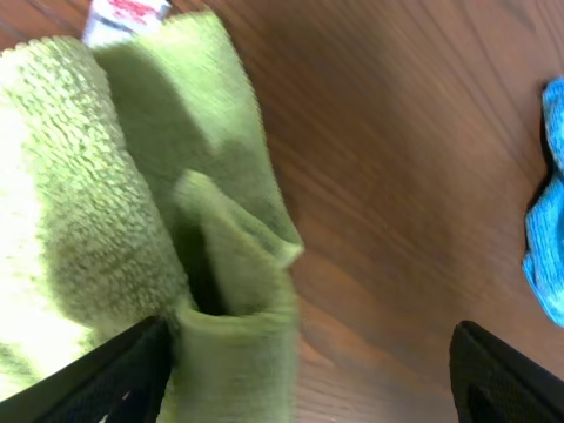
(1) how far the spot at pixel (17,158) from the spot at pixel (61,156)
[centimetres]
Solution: 1.5 centimetres
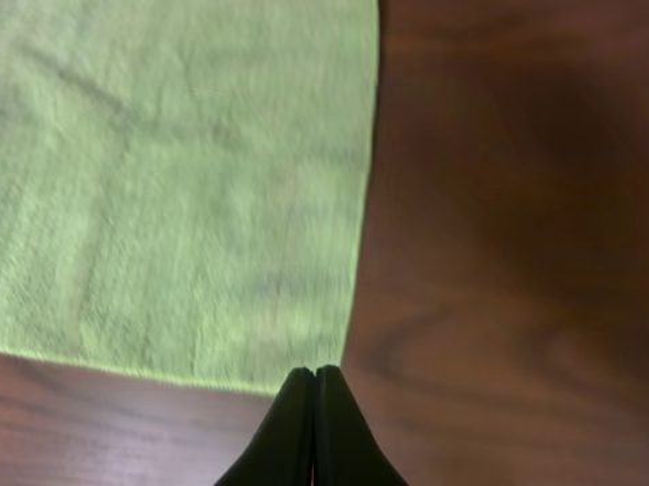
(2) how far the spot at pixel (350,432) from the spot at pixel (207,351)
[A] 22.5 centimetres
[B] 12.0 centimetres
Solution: [A] 22.5 centimetres
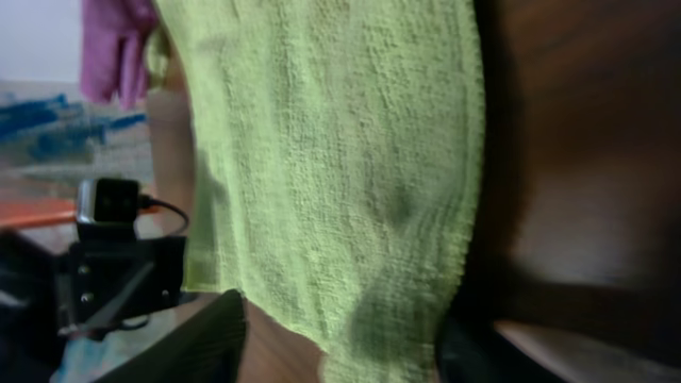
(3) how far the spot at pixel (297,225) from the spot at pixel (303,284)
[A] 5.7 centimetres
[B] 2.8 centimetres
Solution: [B] 2.8 centimetres
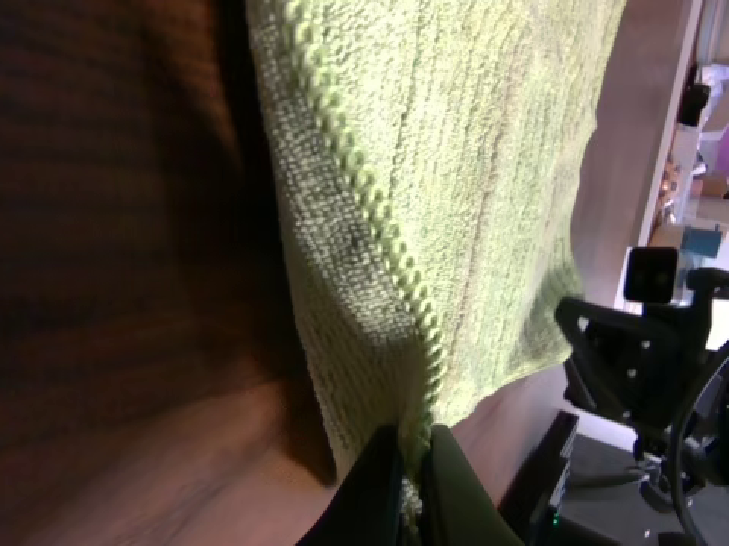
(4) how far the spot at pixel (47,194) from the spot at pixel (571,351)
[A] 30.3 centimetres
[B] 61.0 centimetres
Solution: [A] 30.3 centimetres
